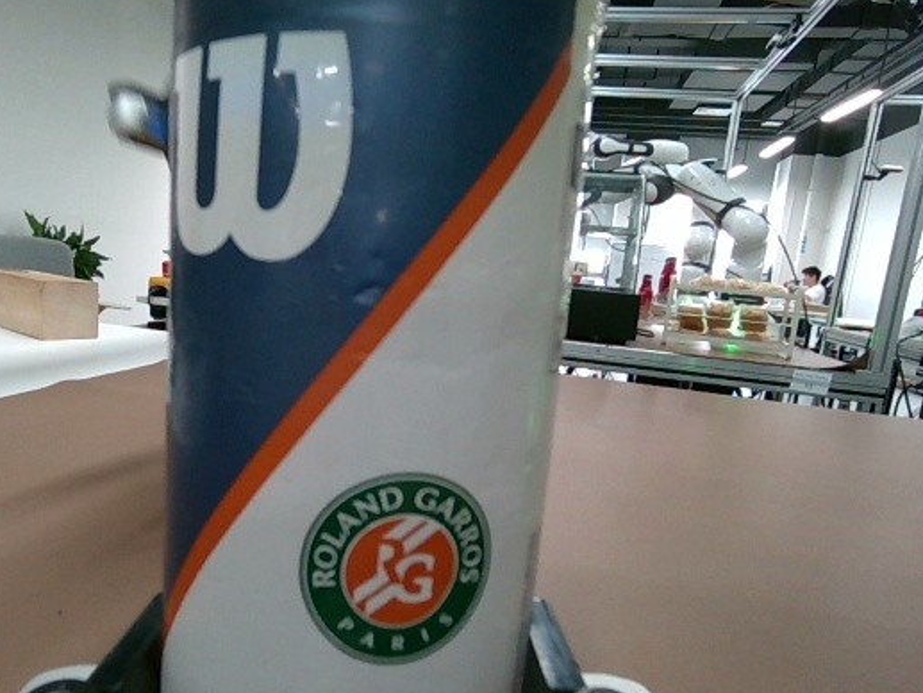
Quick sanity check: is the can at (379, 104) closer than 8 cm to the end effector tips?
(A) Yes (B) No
B

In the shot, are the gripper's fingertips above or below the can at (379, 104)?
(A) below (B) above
A

